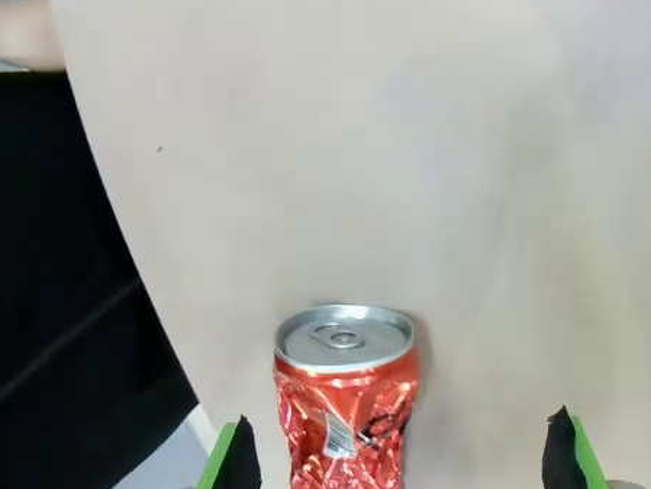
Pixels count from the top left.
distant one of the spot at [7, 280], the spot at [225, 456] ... the spot at [7, 280]
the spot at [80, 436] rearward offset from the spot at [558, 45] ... 5.6 in
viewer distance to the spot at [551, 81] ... 6.2 in
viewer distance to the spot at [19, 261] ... 10.7 in
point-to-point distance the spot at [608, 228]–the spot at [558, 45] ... 2.5 in
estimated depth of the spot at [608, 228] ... 6.3 in
